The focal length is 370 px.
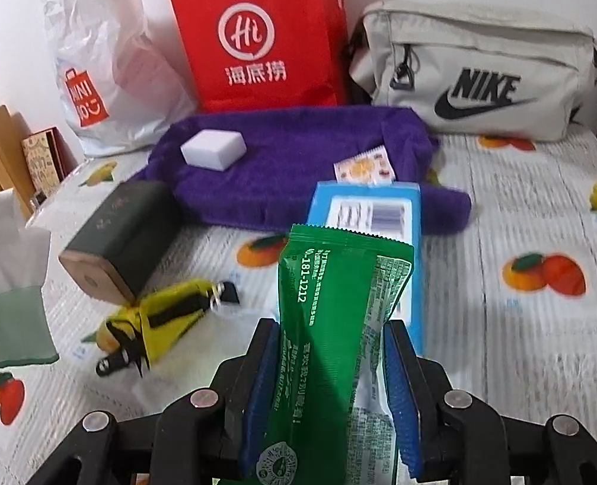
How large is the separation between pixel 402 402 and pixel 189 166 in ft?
1.527

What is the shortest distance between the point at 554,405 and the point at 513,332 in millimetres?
68

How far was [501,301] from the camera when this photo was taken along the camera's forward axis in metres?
0.259

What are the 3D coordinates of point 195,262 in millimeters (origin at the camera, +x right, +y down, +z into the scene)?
(-103, 20, 355)

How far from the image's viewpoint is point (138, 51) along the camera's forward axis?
466 mm

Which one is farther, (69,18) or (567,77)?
(69,18)

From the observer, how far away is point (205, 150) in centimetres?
44.6

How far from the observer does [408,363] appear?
90mm

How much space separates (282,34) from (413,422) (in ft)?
1.584

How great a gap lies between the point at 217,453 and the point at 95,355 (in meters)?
0.287

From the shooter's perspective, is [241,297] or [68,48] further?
[68,48]

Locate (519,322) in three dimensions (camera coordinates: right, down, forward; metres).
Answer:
(0.170, 0.063, 0.242)

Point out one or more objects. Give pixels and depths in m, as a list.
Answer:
- green packet (324,356): 0.109 m
- purple cloth (289,166): 0.442 m
- white sponge (213,148): 0.440 m

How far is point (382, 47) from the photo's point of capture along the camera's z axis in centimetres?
43.2

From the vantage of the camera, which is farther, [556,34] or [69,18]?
[69,18]

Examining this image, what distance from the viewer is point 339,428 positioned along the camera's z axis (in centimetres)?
9.7

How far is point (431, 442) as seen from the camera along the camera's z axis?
0.064 metres

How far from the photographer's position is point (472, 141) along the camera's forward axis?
436mm
